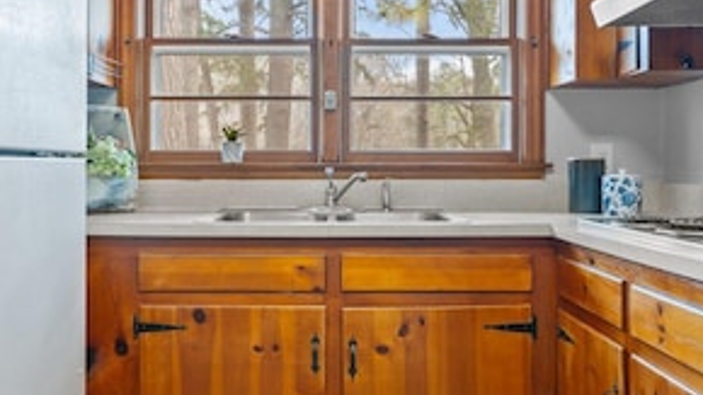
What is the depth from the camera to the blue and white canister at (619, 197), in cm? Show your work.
Edge pixels: (621, 170), (621, 219)
Physical span across the line of sight ≈ 16.2 cm
Apparent span = 219 − 170 = 49 px
Focal length ≈ 770 px
Distance = focal length × physical span ÷ apparent span = 770 × 16.2 ÷ 49 = 254.6 cm
